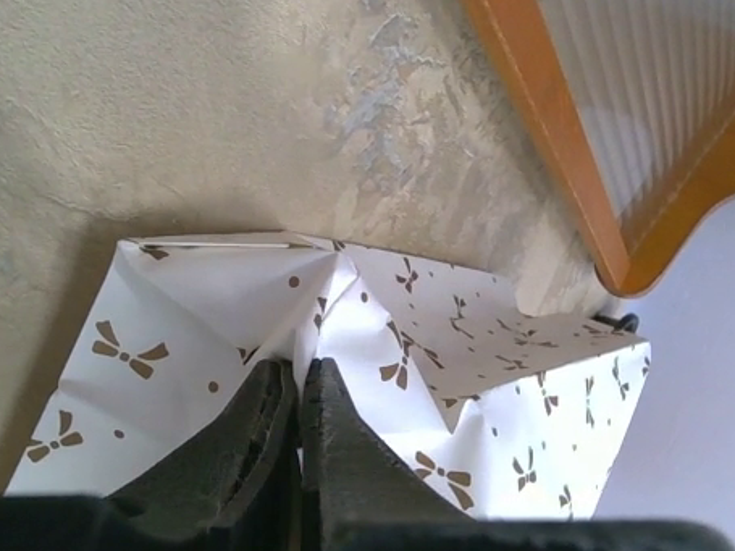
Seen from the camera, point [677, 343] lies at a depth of sixty-four centimetres.
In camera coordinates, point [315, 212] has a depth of twenty-two centimetres.
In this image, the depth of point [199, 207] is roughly eighteen centimetres.
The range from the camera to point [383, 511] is three centimetres.
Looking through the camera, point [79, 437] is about fifteen centimetres away.
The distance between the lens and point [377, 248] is twenty-six centimetres.
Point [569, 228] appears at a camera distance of forty centimetres.
